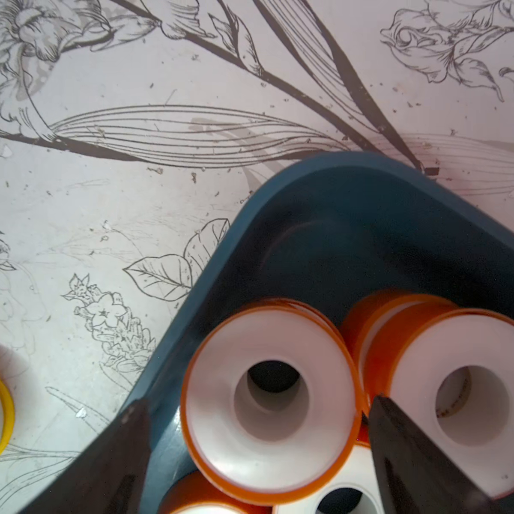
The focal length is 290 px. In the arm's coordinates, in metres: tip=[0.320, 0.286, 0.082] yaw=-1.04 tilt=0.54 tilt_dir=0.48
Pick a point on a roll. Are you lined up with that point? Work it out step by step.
Roll: at (268, 443)
Spot straight below the gripper: (258, 357)
Gap right in the image ≈ 0.004 m
Gap up in the image ≈ -0.020 m
Image right, in the arm's axes = (cos(yaw), sin(yaw)) = (cos(-1.04), sin(-1.04)) = (0.506, -0.862)
Image up, in the arm's axes = (-sin(yaw), cos(yaw)) = (0.862, 0.506)
Move = gap right * image right + gap up * image up = 0.004 * (0.506, -0.862) + (-0.020) * (0.862, 0.506) = (-0.015, -0.014) m
New position = tip + move = (0.320, 0.286) + (-0.015, -0.014) = (0.305, 0.272) m
Length of the move = sqrt((-0.015)^2 + (-0.014)^2) = 0.021 m
Lined up (within 0.02 m)? 0.021 >= 0.02, so no
